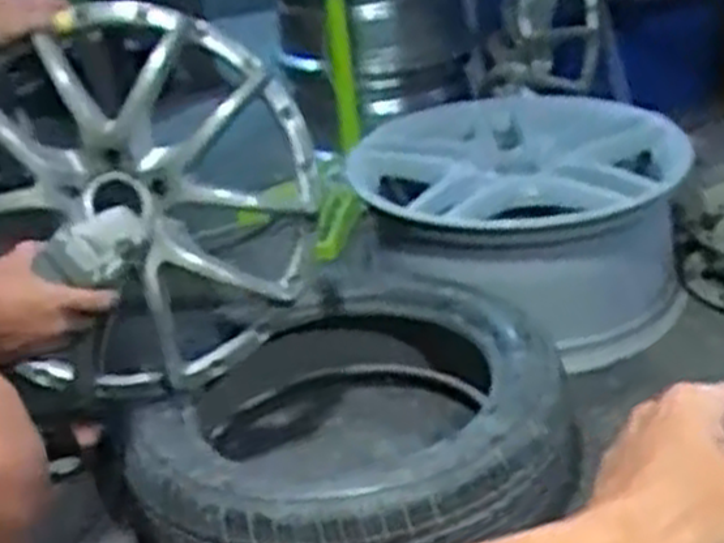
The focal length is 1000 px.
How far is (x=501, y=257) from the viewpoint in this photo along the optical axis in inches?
55.30

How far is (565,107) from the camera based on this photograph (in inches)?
63.92

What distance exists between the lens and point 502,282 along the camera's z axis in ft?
4.630

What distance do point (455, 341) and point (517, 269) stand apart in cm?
13.4

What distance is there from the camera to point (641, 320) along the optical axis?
1466mm

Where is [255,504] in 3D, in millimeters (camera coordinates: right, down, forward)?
(-104, 227, 988)

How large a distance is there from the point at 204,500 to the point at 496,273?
0.571 meters

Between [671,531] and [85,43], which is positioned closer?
[671,531]

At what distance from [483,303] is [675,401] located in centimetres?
87.2

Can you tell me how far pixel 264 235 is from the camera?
1929mm

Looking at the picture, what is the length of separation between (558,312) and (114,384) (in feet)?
2.067

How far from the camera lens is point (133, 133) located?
116.4cm

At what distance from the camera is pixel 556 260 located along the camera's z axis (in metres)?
1.427

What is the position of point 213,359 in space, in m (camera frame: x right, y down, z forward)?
(-0.175, 0.104, 1.204)

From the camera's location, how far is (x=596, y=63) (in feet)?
6.021

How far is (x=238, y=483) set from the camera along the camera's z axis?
3.220 feet

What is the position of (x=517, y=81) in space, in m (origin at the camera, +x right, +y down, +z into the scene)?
(0.327, -0.400, 2.099)

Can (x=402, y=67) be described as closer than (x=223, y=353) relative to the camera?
No

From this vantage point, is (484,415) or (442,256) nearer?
(484,415)

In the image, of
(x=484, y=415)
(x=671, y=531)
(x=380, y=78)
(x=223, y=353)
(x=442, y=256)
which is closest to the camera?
(x=671, y=531)

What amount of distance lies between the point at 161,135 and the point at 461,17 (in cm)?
113.2

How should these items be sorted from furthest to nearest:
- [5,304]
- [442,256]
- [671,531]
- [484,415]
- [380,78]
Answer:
[380,78] > [442,256] > [484,415] > [5,304] > [671,531]

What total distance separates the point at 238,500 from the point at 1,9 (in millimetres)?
601
